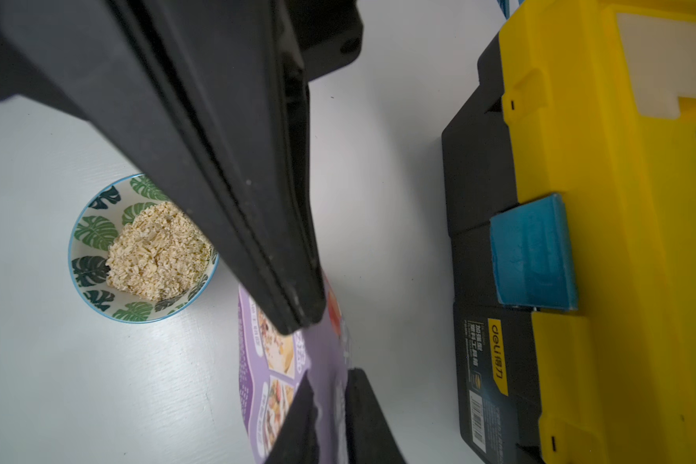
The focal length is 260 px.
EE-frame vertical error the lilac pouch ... up by 26 millimetres
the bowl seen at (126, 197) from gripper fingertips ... 258 millimetres
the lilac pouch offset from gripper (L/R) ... left by 7 millimetres
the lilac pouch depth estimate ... 74 millimetres
